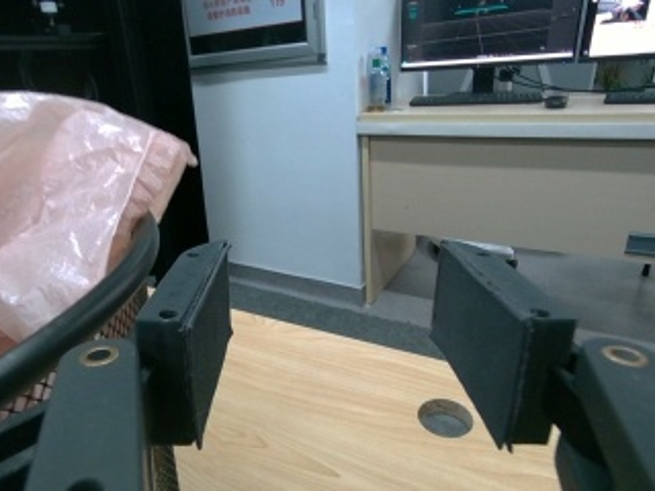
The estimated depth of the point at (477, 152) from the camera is 1.38 m.
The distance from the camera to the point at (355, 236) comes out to 1.68 m.
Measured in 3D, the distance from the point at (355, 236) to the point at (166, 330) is 1.62 m.
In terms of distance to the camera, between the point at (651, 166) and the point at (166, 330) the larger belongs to the point at (651, 166).
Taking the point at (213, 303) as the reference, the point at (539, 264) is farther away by 1.92 m.
